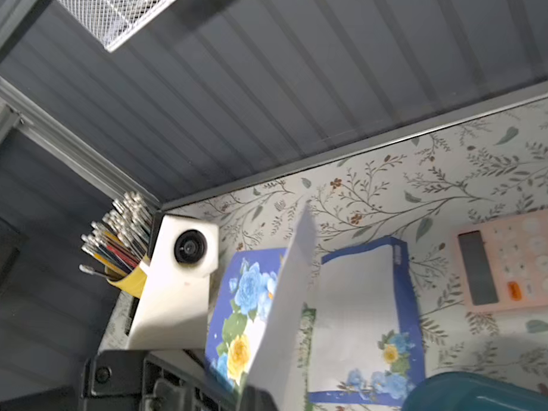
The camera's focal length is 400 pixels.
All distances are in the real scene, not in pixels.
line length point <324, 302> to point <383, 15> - 0.34 meters.
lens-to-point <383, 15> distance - 0.50 meters.
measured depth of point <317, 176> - 0.65 meters.
